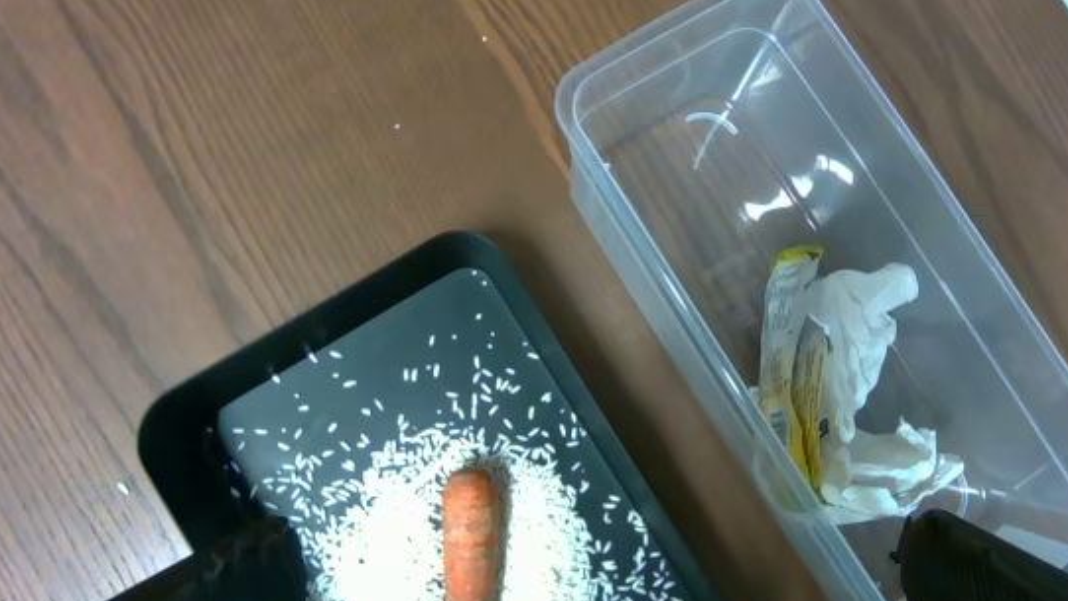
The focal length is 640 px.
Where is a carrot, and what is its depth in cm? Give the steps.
Position in the image: (471, 517)
Edge pixels: (446, 572), (499, 572)
Span in pixels = 499 - 446 = 53 px
Physical span ≈ 2.6 cm
Distance from the camera = focal length * physical span / span in pixels = 640 * 2.6 / 53 = 31.4 cm
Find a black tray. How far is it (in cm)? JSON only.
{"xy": [201, 462], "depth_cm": 31.9}
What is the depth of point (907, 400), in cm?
36.7
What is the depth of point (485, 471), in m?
0.335
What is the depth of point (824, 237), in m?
0.370
